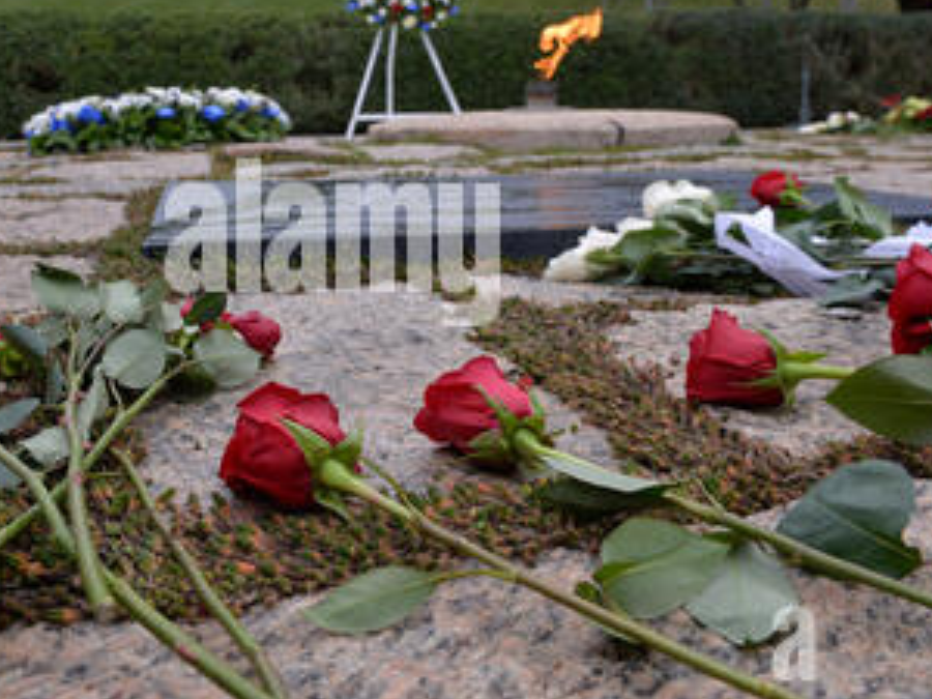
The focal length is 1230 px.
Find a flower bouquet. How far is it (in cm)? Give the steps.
Position in the image: (156, 122)
Edges: (23, 128), (284, 113)
Size in pixels = √((284 − 23)² + (128 − 113)²) = 261 px
Actual size ≈ 100.5 cm
Distance = focal length × actual size ÷ size in pixels = 1230 × 100.5 ÷ 261 = 473.6 cm
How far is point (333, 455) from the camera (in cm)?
79.0
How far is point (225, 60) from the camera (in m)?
6.69
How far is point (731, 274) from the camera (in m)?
1.54
